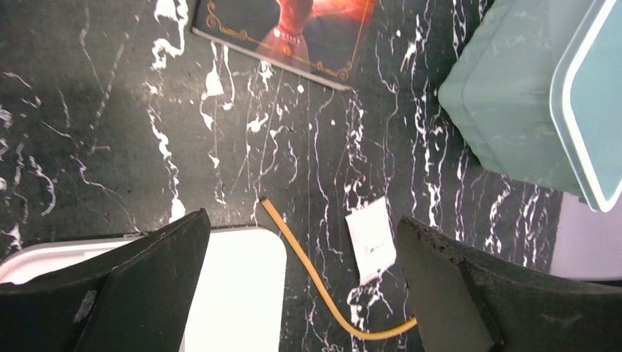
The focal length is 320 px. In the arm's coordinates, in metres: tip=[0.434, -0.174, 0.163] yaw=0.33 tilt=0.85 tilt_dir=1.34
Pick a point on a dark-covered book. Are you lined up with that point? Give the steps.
Dark-covered book: at (293, 28)
Spot straight below the gripper: (216, 173)
Error right in the picture ≈ 0.066 m
Error up in the picture ≈ 0.120 m
Picture right, in the arm's axes = (cos(yaw), sin(yaw)) = (cos(0.33), sin(0.33)) = (0.946, 0.324)
Picture up, in the arm's axes = (-sin(yaw), cos(yaw)) = (-0.324, 0.946)
Move = error right · picture right + error up · picture up = 0.066 · (0.946, 0.324) + 0.120 · (-0.324, 0.946) = (0.024, 0.135) m
Target = tip + move = (0.434, -0.174) + (0.024, 0.135) = (0.458, -0.039) m
Distance to move = √(0.024² + 0.135²) = 0.137 m
Lined up (within 0.02 m)? 0.137 ≥ 0.02, so no
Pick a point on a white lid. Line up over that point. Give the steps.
White lid: at (235, 292)
Spot straight below the gripper: (216, 173)
Error right in the picture ≈ 0.009 m
Error up in the picture ≈ -0.110 m
Picture right, in the arm's axes = (cos(yaw), sin(yaw)) = (cos(0.33), sin(0.33)) = (0.946, 0.324)
Picture up, in the arm's axes = (-sin(yaw), cos(yaw)) = (-0.324, 0.946)
Move = error right · picture right + error up · picture up = 0.009 · (0.946, 0.324) + (-0.110) · (-0.324, 0.946) = (0.044, -0.101) m
Target = tip + move = (0.434, -0.174) + (0.044, -0.101) = (0.478, -0.275) m
Distance to move = √(0.044² + (-0.101)²) = 0.110 m
Lined up to begin with (within 0.02 m)? 0.110 ≥ 0.02, so no
